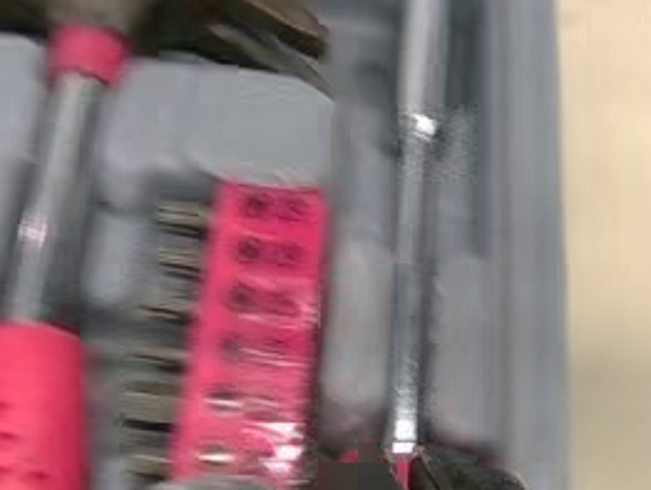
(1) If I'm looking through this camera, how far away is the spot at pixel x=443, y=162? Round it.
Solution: 0.16 metres.
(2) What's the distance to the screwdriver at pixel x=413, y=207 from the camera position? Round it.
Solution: 0.15 metres.
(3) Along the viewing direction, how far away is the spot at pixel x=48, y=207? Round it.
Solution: 0.14 metres.
